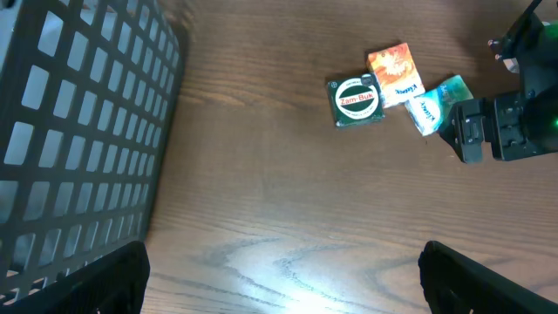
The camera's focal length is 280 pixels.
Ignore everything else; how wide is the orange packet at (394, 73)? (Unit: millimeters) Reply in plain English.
A gripper closing on the orange packet at (394, 73) needs an opening of about 51 mm.

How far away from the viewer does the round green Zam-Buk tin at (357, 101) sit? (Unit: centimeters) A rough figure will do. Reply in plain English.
Measured from the camera, the round green Zam-Buk tin at (357, 101) is 37 cm away.

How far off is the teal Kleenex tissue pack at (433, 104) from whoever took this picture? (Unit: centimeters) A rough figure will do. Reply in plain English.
From where the picture was taken, the teal Kleenex tissue pack at (433, 104) is about 36 cm away.

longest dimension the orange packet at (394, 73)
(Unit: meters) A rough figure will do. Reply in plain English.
The span of the orange packet at (394, 73) along its longest direction is 0.07 m.

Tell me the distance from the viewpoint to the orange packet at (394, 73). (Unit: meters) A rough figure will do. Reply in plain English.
Along the camera's viewing axis, the orange packet at (394, 73) is 0.37 m out.

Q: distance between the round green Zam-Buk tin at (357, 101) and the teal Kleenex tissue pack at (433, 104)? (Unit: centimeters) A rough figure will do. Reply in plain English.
Measured point to point, the round green Zam-Buk tin at (357, 101) and the teal Kleenex tissue pack at (433, 104) are 9 cm apart.

